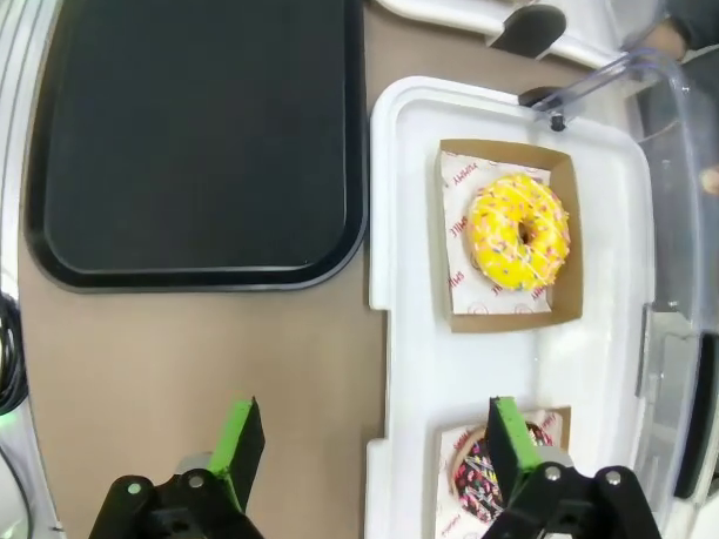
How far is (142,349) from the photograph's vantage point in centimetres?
28.3

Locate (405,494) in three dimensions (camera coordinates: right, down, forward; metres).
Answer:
(0.038, 0.184, 0.311)

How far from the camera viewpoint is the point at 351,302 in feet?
1.039

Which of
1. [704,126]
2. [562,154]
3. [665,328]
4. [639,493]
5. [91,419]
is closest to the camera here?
[639,493]

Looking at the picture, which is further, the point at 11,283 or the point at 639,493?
the point at 11,283

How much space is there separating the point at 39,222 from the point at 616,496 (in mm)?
369

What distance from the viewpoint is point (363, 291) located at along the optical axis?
12.54 inches

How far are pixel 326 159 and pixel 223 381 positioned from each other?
0.183 metres

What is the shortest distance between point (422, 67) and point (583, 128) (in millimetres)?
163

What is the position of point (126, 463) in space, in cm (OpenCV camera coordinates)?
(-18.6, 15.4, 27.8)

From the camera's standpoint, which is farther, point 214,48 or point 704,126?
point 214,48

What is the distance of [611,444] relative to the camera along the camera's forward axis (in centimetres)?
37.2

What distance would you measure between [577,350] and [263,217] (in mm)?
304

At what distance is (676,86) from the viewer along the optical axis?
0.181m

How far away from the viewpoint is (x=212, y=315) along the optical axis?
0.963ft

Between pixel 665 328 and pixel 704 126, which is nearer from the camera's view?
pixel 704 126

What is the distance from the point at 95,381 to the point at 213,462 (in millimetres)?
238

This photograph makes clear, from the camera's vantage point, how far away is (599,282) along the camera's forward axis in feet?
1.211

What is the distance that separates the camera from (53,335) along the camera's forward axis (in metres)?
0.266

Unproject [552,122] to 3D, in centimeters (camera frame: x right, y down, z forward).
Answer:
(16.0, -12.2, 31.2)

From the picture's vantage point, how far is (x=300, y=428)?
30.8 cm

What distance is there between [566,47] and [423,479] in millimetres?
425

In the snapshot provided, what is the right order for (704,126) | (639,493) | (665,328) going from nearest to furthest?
(639,493) → (704,126) → (665,328)
